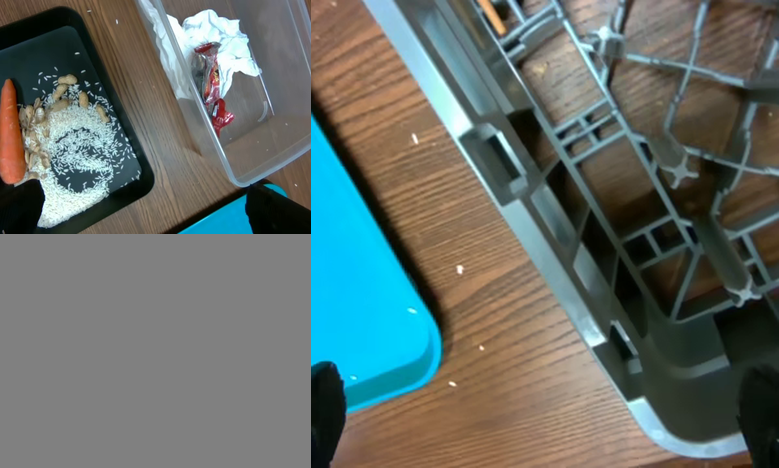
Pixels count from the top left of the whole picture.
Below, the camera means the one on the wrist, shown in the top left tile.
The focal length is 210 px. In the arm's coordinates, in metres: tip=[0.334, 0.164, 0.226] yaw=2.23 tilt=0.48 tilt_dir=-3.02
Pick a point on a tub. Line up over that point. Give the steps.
Tub: pixel (303, 135)
Where the gripper would land: (105, 131)
Gap right in the image: about 0.272 m
Gap up in the image: about -0.003 m
Image right, in the arm's axes = (cos(yaw), sin(yaw)) = (cos(2.23), sin(2.23)) = (-0.612, 0.790)
Image up, in the arm's axes = (-sin(yaw), cos(yaw)) = (-0.790, -0.612)
Move = gap right * image right + gap up * image up = 0.272 * (-0.612, 0.790) + (-0.003) * (-0.790, -0.612) = (-0.164, 0.217) m
Target = tip + move = (0.334, 0.164) + (-0.164, 0.217) = (0.170, 0.381) m
Distance to move = sqrt((-0.164)^2 + 0.217^2) = 0.272 m
Lined up to begin with (within 0.02 m)? 0.272 >= 0.02, so no
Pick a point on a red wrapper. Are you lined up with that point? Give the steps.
Red wrapper: pixel (214, 83)
Where the gripper would land: (105, 131)
Gap right in the image: about 0.146 m
Gap up in the image: about 0.071 m
Image right, in the arm's axes = (cos(yaw), sin(yaw)) = (cos(2.23), sin(2.23)) = (-0.612, 0.790)
Image up, in the arm's axes = (-sin(yaw), cos(yaw)) = (-0.790, -0.612)
Move = gap right * image right + gap up * image up = 0.146 * (-0.612, 0.790) + 0.071 * (-0.790, -0.612) = (-0.145, 0.072) m
Target = tip + move = (0.334, 0.164) + (-0.145, 0.072) = (0.189, 0.236) m
Distance to move = sqrt((-0.145)^2 + 0.072^2) = 0.162 m
Lined up (within 0.02 m)? 0.162 >= 0.02, so no
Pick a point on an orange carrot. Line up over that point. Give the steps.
Orange carrot: pixel (10, 131)
Where the gripper would land: (105, 131)
Gap right in the image: about -0.120 m
Gap up in the image: about 0.004 m
Image right, in the arm's axes = (cos(yaw), sin(yaw)) = (cos(2.23), sin(2.23)) = (-0.612, 0.790)
Image up, in the arm's axes = (-sin(yaw), cos(yaw)) = (-0.790, -0.612)
Move = gap right * image right + gap up * image up = -0.120 * (-0.612, 0.790) + 0.004 * (-0.790, -0.612) = (0.070, -0.097) m
Target = tip + move = (0.334, 0.164) + (0.070, -0.097) = (0.404, 0.067) m
Distance to move = sqrt(0.070^2 + (-0.097)^2) = 0.120 m
Lined up to begin with (within 0.02 m)? 0.120 >= 0.02, so no
